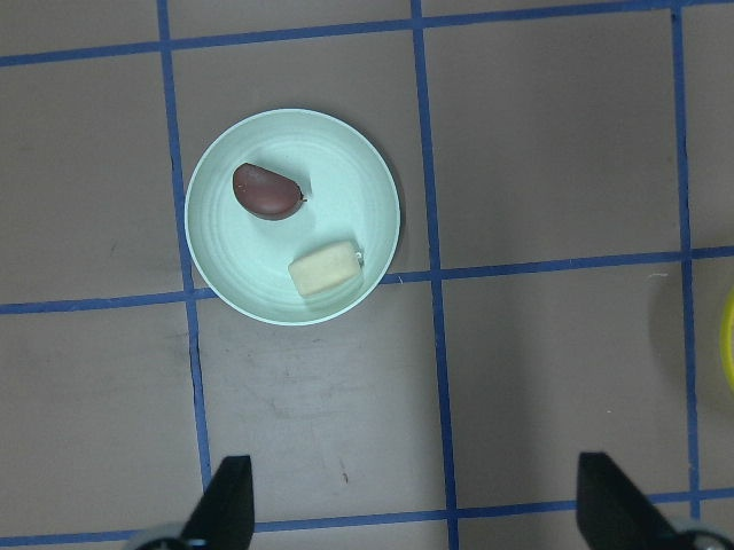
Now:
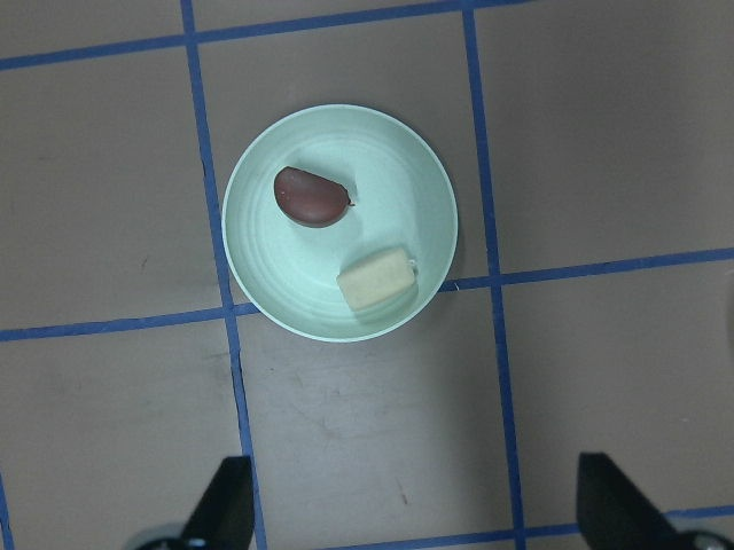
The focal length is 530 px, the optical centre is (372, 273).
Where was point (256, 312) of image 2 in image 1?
[214, 296]
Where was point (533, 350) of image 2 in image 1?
[469, 341]
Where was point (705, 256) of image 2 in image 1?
[630, 259]
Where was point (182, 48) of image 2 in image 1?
[157, 54]
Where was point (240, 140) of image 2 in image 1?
[206, 138]
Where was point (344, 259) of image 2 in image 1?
[297, 250]
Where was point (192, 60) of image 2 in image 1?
[165, 64]
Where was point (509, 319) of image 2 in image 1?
[448, 311]
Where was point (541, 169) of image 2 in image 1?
[480, 174]
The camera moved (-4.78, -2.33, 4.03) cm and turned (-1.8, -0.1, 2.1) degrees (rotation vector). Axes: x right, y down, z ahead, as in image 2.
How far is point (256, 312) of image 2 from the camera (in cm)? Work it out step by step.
In image 1: (214, 296)
Lens distortion: small
Corrected for the turn = (214, 296) rotated by (1.8, 0.1, -2.1) degrees = (216, 285)
Parallax in x = 216 - 256 = -40 px
Pixels from centre = 216 - 372 = -156 px
Depth = (focal length · move right - pixels from centre · move ahead) / parallax = (530 · (-4.78) - (-156) · 4.03) / (-40) = (-2533.4 - (-628.68)) / (-40) = -1904.72 / (-40) = 47.6 cm
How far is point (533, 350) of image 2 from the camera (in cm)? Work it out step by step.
In image 1: (469, 341)
Lens distortion: small
Corrected for the turn = (469, 341) rotated by (1.8, 0.1, -2.1) degrees = (472, 321)
Parallax in x = 472 - 533 = -61 px
Pixels from centre = 472 - 372 = 100 px
Depth = (focal length · move right - pixels from centre · move ahead) / parallax = (530 · (-4.78) - 100 · 4.03) / (-61) = (-2533.4 - 403) / (-61) = -2936.4 / (-61) = 48.1 cm
